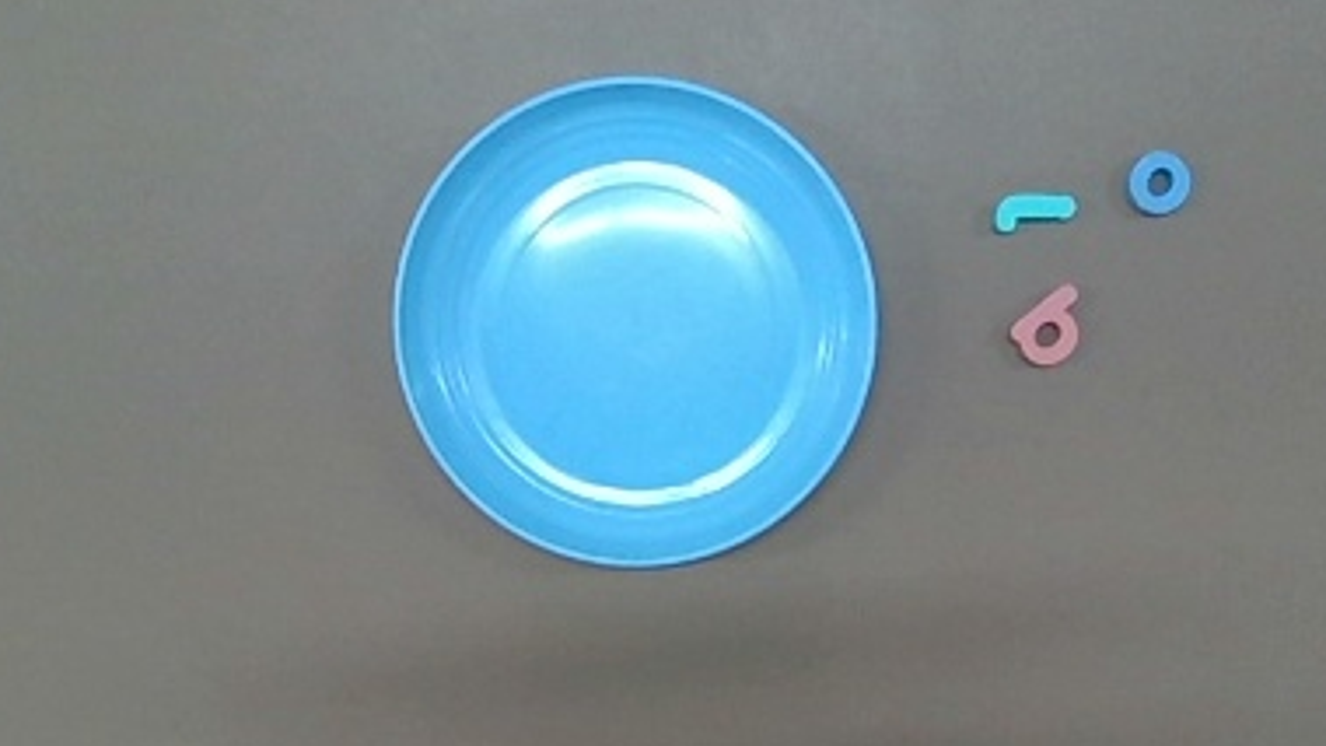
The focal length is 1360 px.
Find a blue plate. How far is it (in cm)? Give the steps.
Location: (635, 323)
Edge pixels: (636, 78), (636, 565)
Apparent size = 565 - 78 = 487 px
Actual size ≈ 19.8 cm
Depth = focal length · actual size / apparent size = 1360 · 19.8 / 487 = 55.3 cm
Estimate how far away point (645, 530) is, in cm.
58.0
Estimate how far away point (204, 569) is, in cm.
60.2
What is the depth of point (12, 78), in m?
0.563
